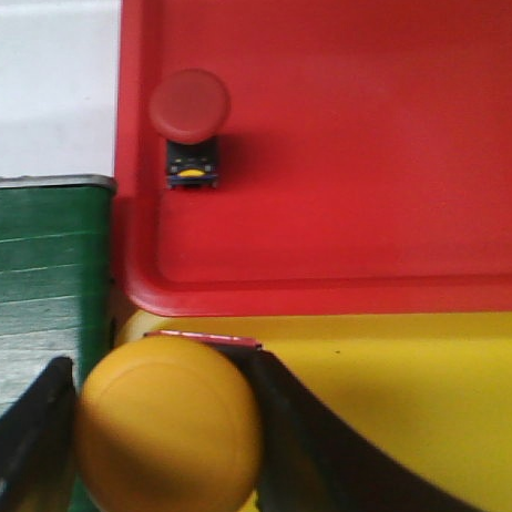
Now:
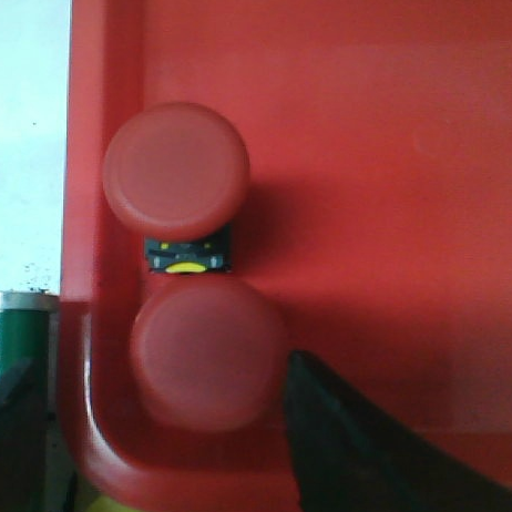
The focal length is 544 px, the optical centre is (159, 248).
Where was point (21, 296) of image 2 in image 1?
[99, 177]
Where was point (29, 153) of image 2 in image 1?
[84, 117]
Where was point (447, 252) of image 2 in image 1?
[354, 175]
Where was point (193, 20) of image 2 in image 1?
[193, 32]
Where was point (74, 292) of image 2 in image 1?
[123, 191]
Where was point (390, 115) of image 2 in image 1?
[319, 93]
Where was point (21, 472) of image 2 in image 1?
on the gripper
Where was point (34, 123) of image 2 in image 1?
[87, 98]
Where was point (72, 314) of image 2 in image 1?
[122, 204]
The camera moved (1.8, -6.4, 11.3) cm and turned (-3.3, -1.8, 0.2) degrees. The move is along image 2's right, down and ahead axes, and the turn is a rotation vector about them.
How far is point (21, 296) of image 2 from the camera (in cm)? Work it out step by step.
Match in image 1: (99, 177)
Lens distortion: small
With the camera's turn undone = (99, 177) rotated by (3.3, 1.8, -0.2) degrees = (115, 145)
Shift in y = 145 - 296 = -151 px
Pixels from centre = 145 - 248 = -103 px
Depth = (focal length * move down - pixels from centre * move ahead) / shift = (544 * (-6.4) - (-103) * 11.3) / (-151) = (-3481.6 - (-1163.9)) / (-151) = -2317.7 / (-151) = 15.3 cm
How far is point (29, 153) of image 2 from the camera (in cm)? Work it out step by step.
Match in image 1: (84, 117)
Lens distortion: small
With the camera's turn undone = (84, 117) rotated by (3.3, 1.8, -0.2) degrees = (100, 84)
Shift in x = 100 - 29 = 71 px
Pixels from centre = 100 - 159 = -59 px
Depth = (focal length * move right - pixels from centre * move ahead) / shift = (544 * 1.8 - (-59) * 11.3) / 71 = (979.2 - (-666.7)) / 71 = 1645.9 / 71 = 23.2 cm
